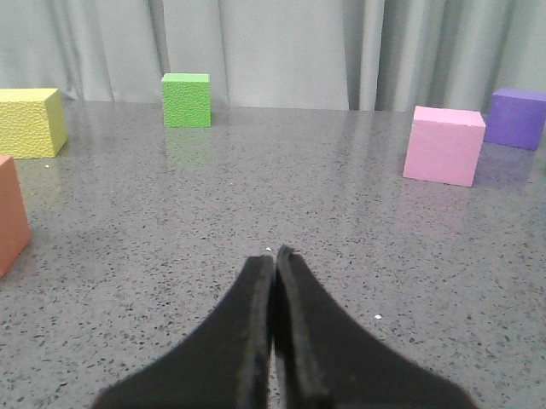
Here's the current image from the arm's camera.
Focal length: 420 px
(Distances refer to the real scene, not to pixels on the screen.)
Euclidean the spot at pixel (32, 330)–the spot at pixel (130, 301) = 5 cm
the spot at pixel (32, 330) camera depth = 21 cm
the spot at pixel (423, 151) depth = 40 cm
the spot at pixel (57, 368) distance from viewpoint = 19 cm
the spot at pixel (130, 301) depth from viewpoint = 24 cm
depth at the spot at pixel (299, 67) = 66 cm
